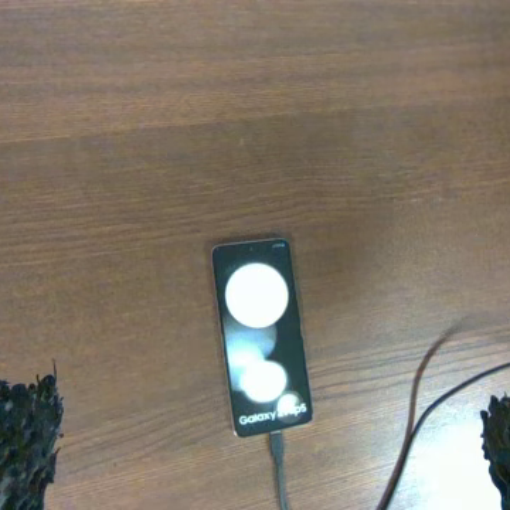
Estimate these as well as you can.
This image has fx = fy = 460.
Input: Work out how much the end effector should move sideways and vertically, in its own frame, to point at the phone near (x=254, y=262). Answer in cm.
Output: 2.4 cm to the left / 11.2 cm down
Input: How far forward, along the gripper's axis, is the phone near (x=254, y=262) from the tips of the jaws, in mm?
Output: About 293 mm
